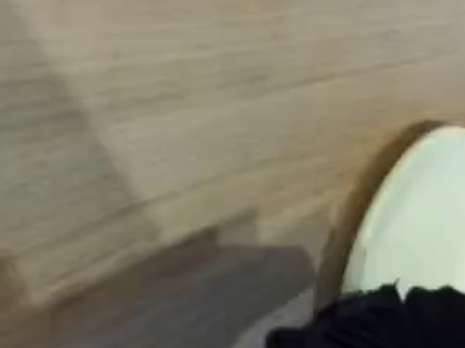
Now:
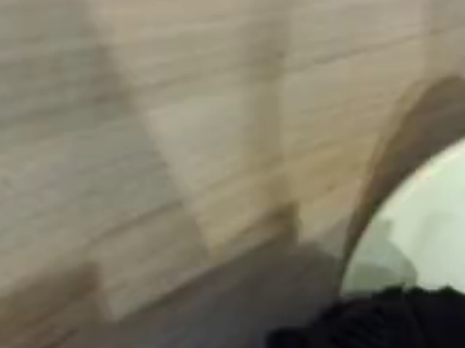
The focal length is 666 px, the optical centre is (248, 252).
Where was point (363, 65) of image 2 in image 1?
[338, 89]
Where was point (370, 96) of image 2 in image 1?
[348, 115]
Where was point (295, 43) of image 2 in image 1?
[271, 69]
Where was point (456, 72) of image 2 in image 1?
[440, 97]
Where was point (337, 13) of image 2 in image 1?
[309, 46]
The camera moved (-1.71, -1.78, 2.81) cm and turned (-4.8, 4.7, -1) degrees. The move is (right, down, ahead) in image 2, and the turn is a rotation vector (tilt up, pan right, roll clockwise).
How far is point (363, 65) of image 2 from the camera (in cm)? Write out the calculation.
Same point in image 1: (338, 89)
Lens distortion: small
Corrected for the turn = (338, 89) rotated by (4.8, -4.7, 1) degrees = (288, 31)
Parallax in x = 288 - 363 = -75 px
Pixels from centre = 288 - 248 = 40 px
Depth = (focal length * move right - pixels from centre * move ahead) / parallax = (666 * (-1.71) - 40 * 2.81) / (-75) = (-1138.86 - 112.4) / (-75) = -1251.26 / (-75) = 16.7 cm
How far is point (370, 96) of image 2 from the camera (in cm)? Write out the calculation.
Same point in image 1: (348, 115)
Lens distortion: small
Corrected for the turn = (348, 115) rotated by (4.8, -4.7, 1) degrees = (297, 59)
Parallax in x = 297 - 370 = -73 px
Pixels from centre = 297 - 248 = 49 px
Depth = (focal length * move right - pixels from centre * move ahead) / parallax = (666 * (-1.71) - 49 * 2.81) / (-73) = (-1138.86 - 137.69) / (-73) = -1276.55 / (-73) = 17.5 cm
